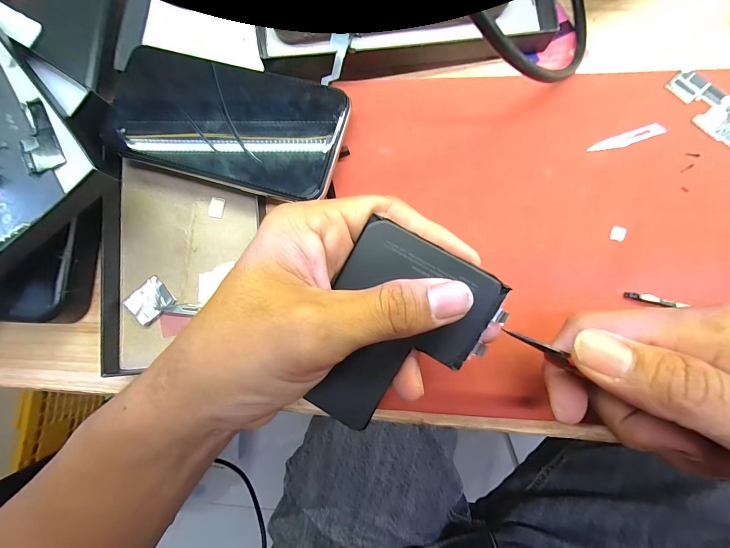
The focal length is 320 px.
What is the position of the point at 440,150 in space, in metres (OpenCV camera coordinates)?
(0.045, -0.073, 0.190)

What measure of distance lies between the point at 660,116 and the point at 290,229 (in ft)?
0.704

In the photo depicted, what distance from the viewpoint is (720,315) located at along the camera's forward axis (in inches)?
4.31

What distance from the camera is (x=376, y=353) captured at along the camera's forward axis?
142mm

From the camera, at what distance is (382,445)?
0.943 feet

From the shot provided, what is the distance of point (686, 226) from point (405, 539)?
32.9 cm

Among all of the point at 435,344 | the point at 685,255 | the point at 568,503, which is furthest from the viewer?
the point at 568,503

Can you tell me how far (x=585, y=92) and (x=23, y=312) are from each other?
349 mm

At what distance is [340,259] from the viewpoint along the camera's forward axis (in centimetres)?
13.8

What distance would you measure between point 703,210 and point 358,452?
0.971 ft

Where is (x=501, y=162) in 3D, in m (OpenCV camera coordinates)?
(0.079, -0.065, 0.185)

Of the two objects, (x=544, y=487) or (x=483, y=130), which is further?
(x=544, y=487)

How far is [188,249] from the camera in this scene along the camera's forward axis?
0.664 ft

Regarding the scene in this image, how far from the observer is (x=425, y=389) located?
178 millimetres

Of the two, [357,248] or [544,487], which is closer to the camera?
[357,248]

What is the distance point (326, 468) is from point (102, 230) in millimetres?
264

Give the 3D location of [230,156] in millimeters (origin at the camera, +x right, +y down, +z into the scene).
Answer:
(-75, -66, 179)

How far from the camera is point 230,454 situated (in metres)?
0.837

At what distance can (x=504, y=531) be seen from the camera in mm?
338

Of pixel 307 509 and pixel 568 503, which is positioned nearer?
pixel 307 509

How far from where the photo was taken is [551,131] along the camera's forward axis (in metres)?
0.184

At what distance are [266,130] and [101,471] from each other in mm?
172

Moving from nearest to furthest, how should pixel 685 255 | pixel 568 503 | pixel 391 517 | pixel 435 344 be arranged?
pixel 435 344
pixel 685 255
pixel 391 517
pixel 568 503
